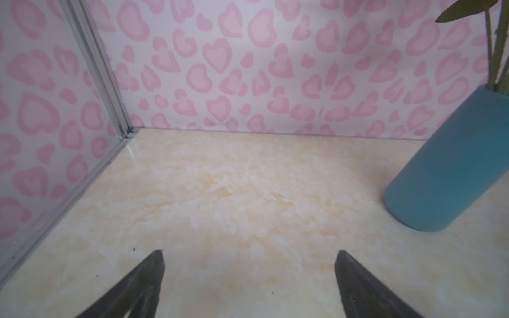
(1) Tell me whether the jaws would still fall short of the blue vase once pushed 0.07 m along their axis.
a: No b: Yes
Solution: b
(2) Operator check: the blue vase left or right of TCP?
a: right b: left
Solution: a
